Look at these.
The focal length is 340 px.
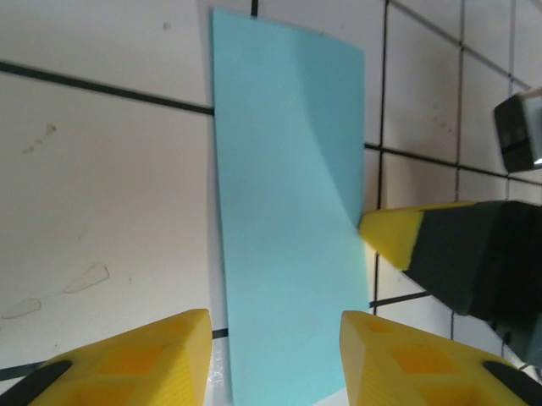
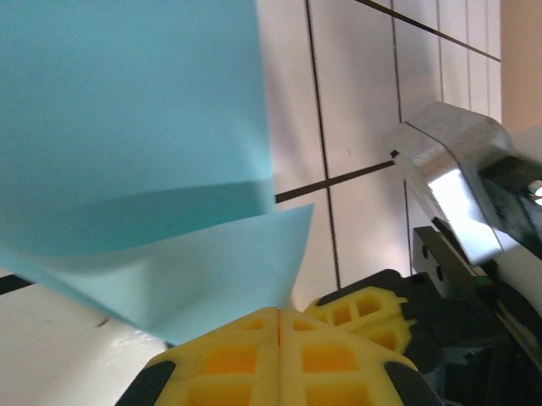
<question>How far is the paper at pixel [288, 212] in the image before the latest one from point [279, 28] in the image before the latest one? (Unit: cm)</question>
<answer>about 9.4 cm</answer>
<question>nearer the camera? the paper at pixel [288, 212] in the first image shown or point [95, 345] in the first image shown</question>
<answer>point [95, 345] in the first image shown</answer>
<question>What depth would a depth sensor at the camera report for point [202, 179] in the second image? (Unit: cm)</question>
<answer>about 11.8 cm</answer>
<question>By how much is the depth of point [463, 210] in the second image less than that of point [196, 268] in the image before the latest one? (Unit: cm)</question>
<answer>5.8 cm</answer>
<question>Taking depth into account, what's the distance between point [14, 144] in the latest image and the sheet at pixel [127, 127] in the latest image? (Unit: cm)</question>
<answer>about 2.8 cm</answer>
